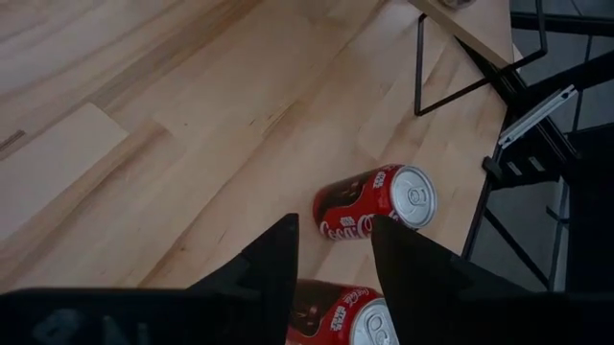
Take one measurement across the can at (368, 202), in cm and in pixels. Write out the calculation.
Physical size ≈ 13.1 cm
Edge pixels: (312, 211), (435, 192)
Apparent size = √((435 − 312)² + (211 − 192)²) = 124 px
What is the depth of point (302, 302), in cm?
26.6
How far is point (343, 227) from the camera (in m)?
0.304
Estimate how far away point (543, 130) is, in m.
0.647
